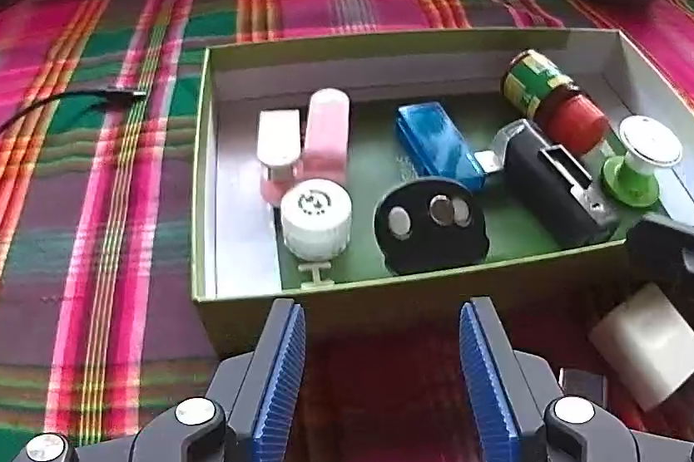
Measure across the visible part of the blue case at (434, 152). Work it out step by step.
Actual size ≈ 2.6 cm
Edge pixels: (415, 165), (461, 135)
Size in pixels = √((461 - 415)² + (165 - 135)²) = 55 px
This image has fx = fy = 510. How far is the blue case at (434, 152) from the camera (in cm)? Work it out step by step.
Distance from the camera = focal length × actual size / size in pixels = 510 × 2.6 / 55 = 24.1 cm
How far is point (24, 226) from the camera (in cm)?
19.8
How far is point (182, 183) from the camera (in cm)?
22.3
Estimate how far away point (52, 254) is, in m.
0.190
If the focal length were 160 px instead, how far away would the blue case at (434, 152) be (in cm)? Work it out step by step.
Distance from the camera = focal length × actual size / size in pixels = 160 × 2.6 / 55 = 7.6 cm
